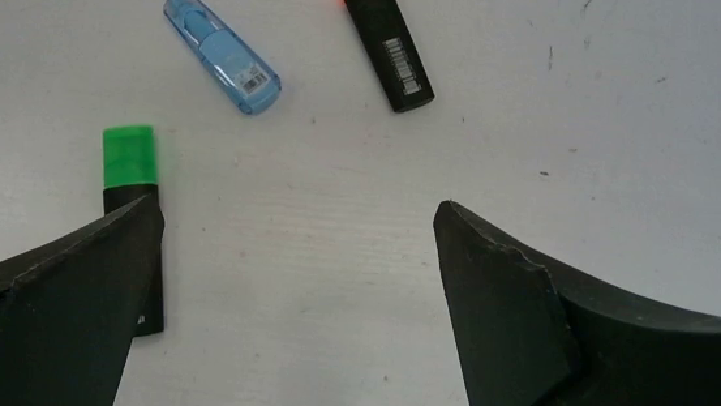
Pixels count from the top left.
The left/right gap between the gripper fingers and the green cap at pixel (128,145) measures 3.6 inches left.
The TCP must translate sideways to align with the blue marker at pixel (244,76), by 1.3 inches left.
The horizontal offset in the image from the tool tip to the green highlighter at pixel (131,171) is 3.5 inches left.
The separation between the fingertips and the orange-capped highlighter at pixel (372,4) measures 6.7 inches.
The approach depth from the fingertips to the blue marker at pixel (244,76) is about 4.8 inches.
